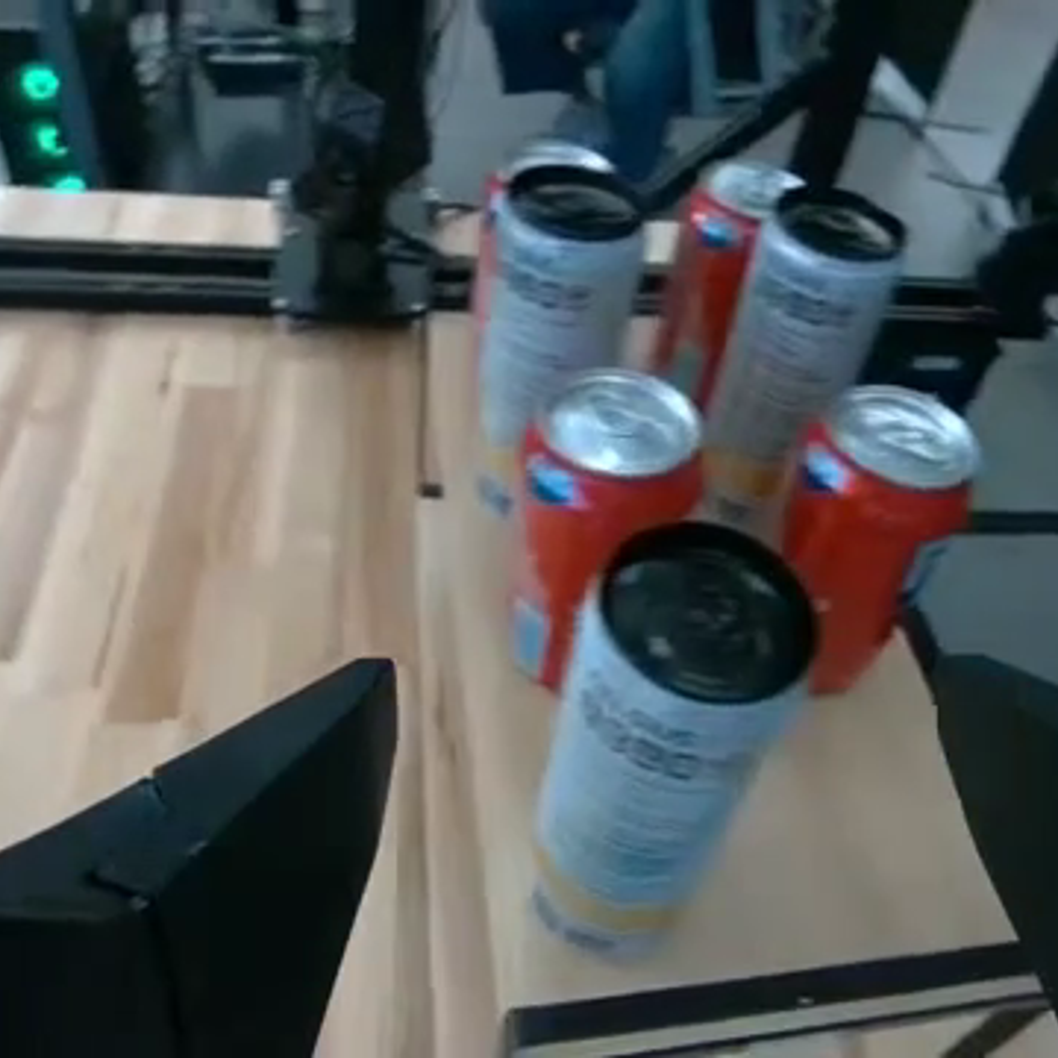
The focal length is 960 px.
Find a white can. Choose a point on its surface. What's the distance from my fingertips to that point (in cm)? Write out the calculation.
Where the fingertips would meet: pixel (679, 703), depth: about 11.0 cm
White can: pixel (568, 268), depth: about 34.3 cm
Ahead = object depth - fingertip depth = 34.3 - 11.0 = 23.3 cm
Right of the fingertips: about -1.8 cm
Down from the fingertips: about -11.6 cm
Straight-line distance = sqrt(ahead^2 + right^2 + down^2) = sqrt(23.3^2 + (-1.8)^2 + (-11.6)^2) = 26.1 cm
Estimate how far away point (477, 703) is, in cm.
38.1
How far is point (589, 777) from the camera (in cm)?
25.1
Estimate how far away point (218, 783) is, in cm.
7.3
